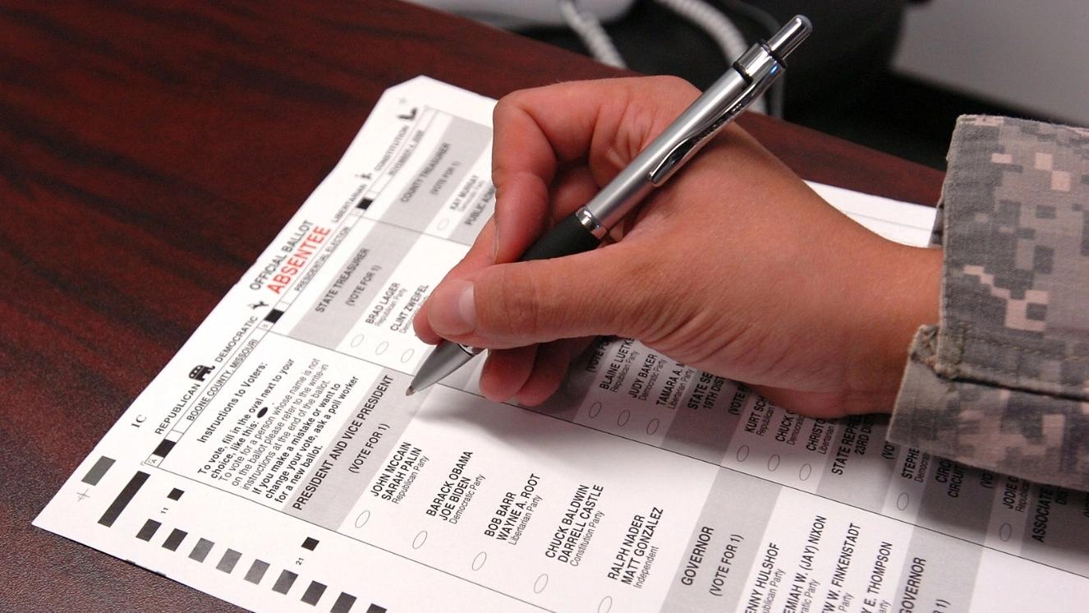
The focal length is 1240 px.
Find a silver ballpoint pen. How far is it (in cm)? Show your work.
Location: (647, 172)
Edges: (408, 391), (807, 22)
Span in the image = √((807 − 408)² + (391 − 22)²) = 543 px
Real span ≈ 13.3 cm
Distance from the camera = focal length × real span / span in the image = 1240 × 13.3 / 543 = 30.4 cm
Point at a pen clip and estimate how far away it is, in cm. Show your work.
Location: (705, 133)
Edges: (648, 180), (774, 73)
Span in the image = √((774 − 648)² + (180 − 73)²) = 165 px
Real span ≈ 4.0 cm
Distance from the camera = focal length × real span / span in the image = 1240 × 4.0 / 165 = 30.1 cm
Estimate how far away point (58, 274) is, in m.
0.354
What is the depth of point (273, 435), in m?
0.313
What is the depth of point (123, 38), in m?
0.426
